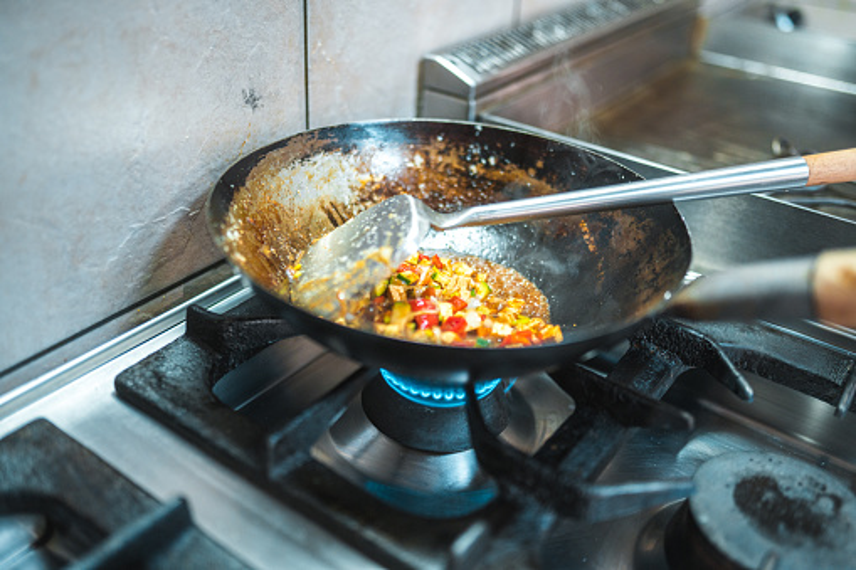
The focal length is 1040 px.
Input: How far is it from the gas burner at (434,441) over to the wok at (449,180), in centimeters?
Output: 23.1cm
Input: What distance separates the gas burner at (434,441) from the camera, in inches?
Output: 26.5in
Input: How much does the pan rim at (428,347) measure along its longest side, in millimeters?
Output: 264mm
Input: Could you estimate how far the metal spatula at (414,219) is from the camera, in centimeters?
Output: 70.2cm
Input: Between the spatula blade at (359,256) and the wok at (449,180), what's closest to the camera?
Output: the spatula blade
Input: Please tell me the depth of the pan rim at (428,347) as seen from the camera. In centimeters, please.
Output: 56.4cm
